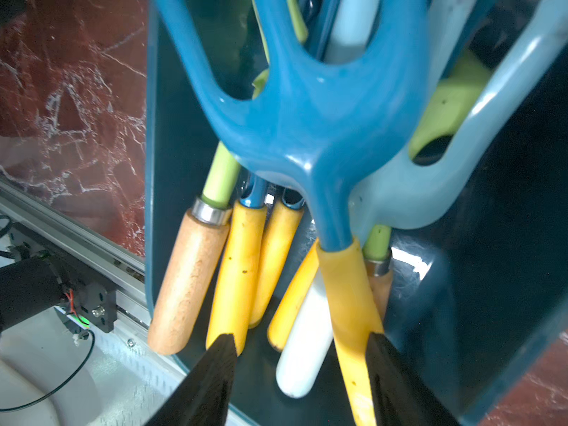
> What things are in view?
Fork-shaped tools, a dark bin, gripper fingers, a black cable, a reddish marbled surface
> Relative to the camera, is the spot at pixel [388, 263] farther off than the spot at pixel [399, 167]?
Yes
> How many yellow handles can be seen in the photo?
There are four yellow handles.
> Is it the blue rake at [314, 121] or the spot at pixel [411, 223] that's closer to the camera?
The blue rake at [314, 121]
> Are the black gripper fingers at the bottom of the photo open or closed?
The gripper is open.
> How far into the scene is the spot at pixel [105, 37], counting from the camera, in cm?
19.9 centimetres
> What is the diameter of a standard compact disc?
12 centimetres
